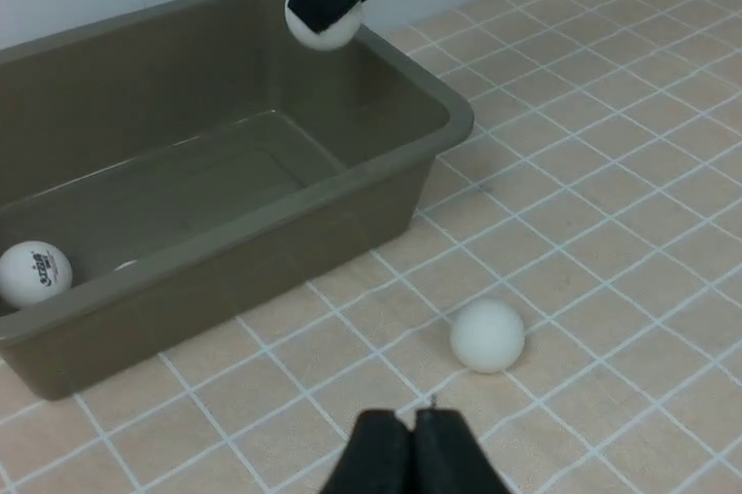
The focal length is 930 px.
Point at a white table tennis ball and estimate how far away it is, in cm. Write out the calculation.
Position in the image: (484, 329)
Edges: (487, 298), (487, 373)
Span in pixels = 373 − 298 = 75 px
True span ≈ 4.0 cm
Depth = focal length × true span / span in pixels = 930 × 4.0 / 75 = 49.6 cm
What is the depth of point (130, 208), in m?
0.606
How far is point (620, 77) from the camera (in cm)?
77.0
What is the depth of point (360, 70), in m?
0.597
